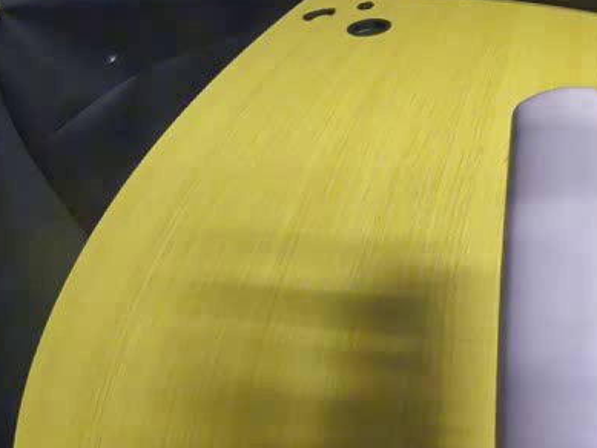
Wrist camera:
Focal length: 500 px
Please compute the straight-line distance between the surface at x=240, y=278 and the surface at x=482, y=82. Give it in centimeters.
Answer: approx 31.0 centimeters
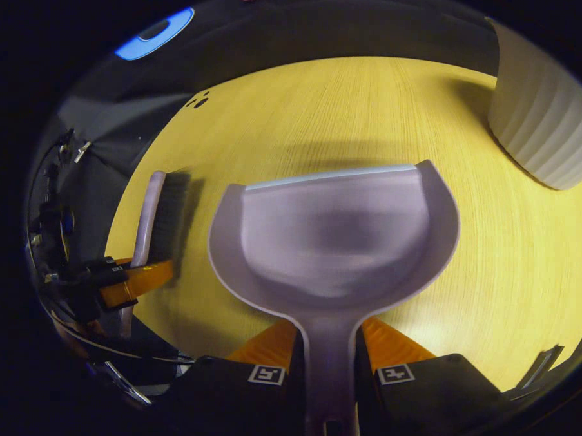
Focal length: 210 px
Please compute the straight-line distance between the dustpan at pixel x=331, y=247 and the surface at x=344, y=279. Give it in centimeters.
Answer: approx 3.1 centimeters
